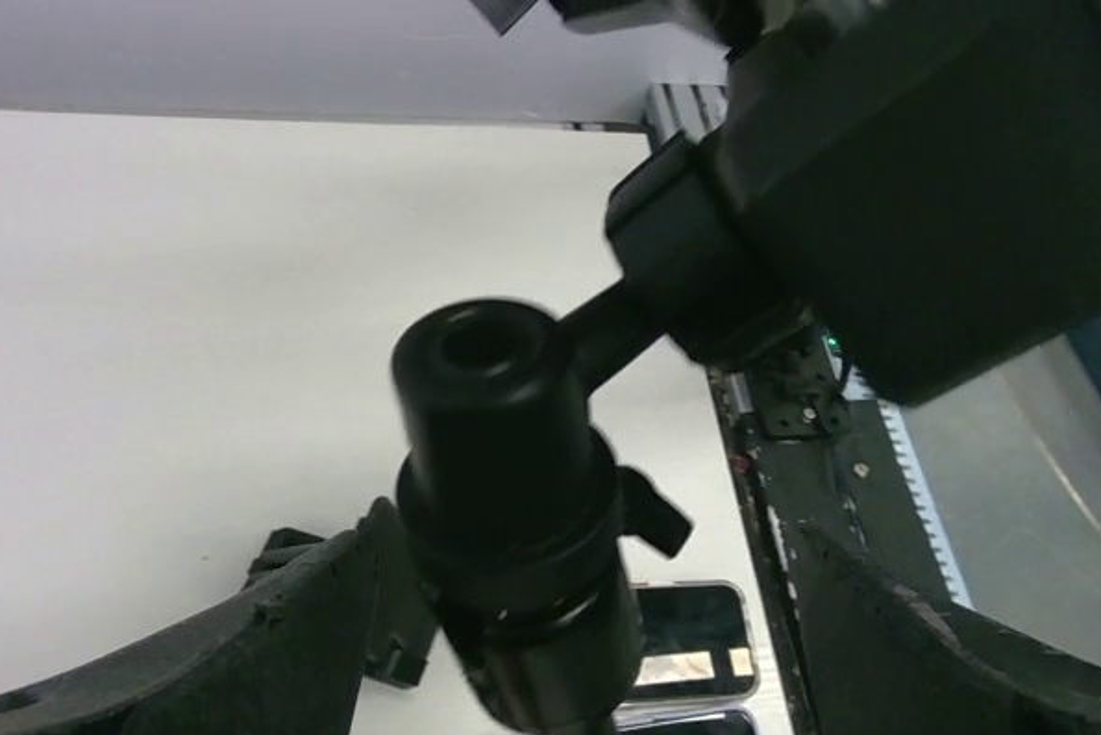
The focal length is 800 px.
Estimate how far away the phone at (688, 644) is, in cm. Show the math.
Physical size: about 7.2 cm
Edges: (685, 585), (691, 703)
Apparent size = sqrt((691 - 685)^2 + (703 - 585)^2) = 118 px
Distance from the camera = focal length * physical size / apparent size = 800 * 7.2 / 118 = 48.8 cm
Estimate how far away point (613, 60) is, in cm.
75.0
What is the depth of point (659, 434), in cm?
57.3
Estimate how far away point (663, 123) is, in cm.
75.6
